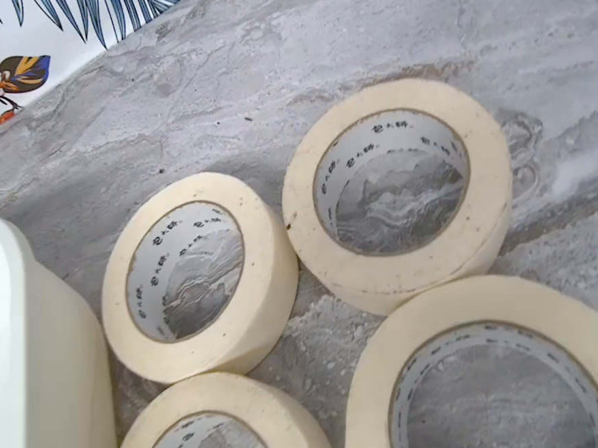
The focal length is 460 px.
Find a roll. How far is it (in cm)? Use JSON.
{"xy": [406, 116], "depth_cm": 25.4}
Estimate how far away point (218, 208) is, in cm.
27.8
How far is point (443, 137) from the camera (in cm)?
25.0
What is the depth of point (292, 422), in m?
0.206
